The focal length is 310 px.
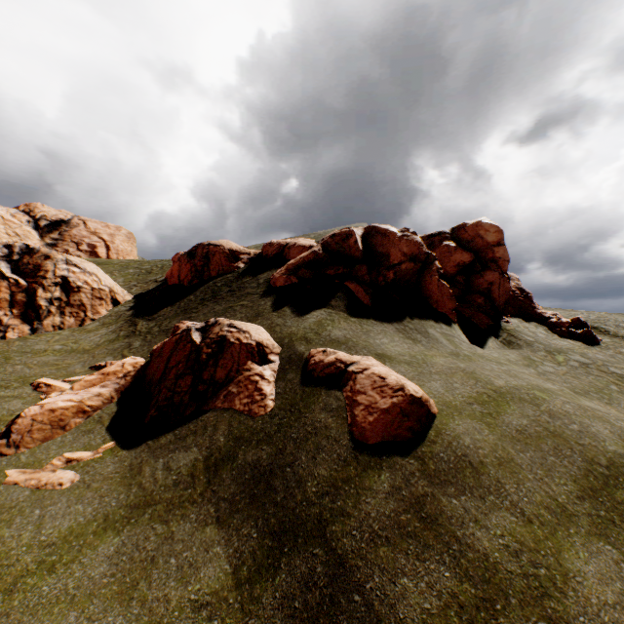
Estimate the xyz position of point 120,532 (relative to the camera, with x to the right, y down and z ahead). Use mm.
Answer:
(-4833, 5571, 7871)

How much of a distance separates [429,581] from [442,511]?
4.78ft

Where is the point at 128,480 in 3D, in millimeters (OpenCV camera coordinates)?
(-5499, 5033, 9336)

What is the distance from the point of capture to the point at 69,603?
6.46 m

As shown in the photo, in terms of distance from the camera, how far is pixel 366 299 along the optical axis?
54.7 ft

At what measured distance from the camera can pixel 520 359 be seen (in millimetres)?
17922

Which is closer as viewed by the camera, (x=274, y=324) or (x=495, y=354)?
(x=274, y=324)

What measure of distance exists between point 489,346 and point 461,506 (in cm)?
1469

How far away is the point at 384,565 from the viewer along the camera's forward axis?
21.2 ft

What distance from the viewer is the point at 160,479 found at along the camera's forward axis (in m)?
9.16

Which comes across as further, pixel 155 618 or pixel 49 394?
pixel 49 394

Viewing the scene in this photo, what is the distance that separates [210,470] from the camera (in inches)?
362

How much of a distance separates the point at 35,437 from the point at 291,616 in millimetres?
10207

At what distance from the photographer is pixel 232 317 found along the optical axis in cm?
1705

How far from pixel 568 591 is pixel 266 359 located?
33.8 feet

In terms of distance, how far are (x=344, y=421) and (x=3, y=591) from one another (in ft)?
27.9

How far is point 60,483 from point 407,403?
10440 mm

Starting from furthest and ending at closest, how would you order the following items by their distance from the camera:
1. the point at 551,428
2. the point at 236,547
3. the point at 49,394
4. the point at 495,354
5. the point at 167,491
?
the point at 495,354, the point at 49,394, the point at 551,428, the point at 167,491, the point at 236,547

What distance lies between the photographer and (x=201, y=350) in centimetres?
1262

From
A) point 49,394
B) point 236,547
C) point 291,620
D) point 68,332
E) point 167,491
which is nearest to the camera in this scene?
point 291,620

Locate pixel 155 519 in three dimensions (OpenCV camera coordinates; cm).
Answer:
(-409, 541, 815)

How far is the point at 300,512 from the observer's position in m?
7.61

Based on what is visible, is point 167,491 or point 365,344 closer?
point 167,491
